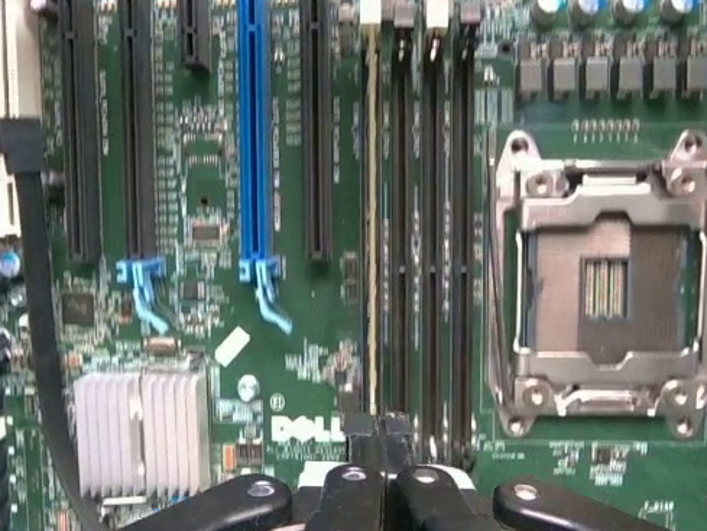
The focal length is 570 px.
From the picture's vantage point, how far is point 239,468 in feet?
0.671

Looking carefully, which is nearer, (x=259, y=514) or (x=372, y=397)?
(x=259, y=514)

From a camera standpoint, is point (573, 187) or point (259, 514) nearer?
point (259, 514)

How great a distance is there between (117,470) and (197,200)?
0.098 metres

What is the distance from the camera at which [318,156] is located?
0.189 meters

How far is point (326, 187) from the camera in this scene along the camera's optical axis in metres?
0.190

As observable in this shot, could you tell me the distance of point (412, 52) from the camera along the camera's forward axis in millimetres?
185

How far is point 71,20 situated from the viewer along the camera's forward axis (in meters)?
0.185

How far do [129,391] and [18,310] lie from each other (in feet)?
0.175

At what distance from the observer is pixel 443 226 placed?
7.55 inches

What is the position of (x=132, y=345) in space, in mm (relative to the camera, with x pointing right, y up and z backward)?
(-79, -28, -201)

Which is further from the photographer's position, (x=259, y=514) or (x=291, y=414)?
(x=291, y=414)

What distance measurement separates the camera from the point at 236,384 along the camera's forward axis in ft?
0.661

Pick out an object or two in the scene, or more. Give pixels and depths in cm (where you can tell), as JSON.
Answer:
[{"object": "ram", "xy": [370, 214], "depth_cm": 18.1}, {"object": "black cable", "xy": [42, 304]}, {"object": "heatsink", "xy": [142, 428], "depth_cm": 19.6}, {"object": "empty processor socket", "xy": [612, 285], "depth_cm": 19.2}]

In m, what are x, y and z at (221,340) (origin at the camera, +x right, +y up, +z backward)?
(-0.046, -0.026, -0.200)

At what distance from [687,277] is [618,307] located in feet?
0.082

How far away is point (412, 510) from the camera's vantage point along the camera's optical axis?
3.87 inches

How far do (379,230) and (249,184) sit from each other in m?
0.046
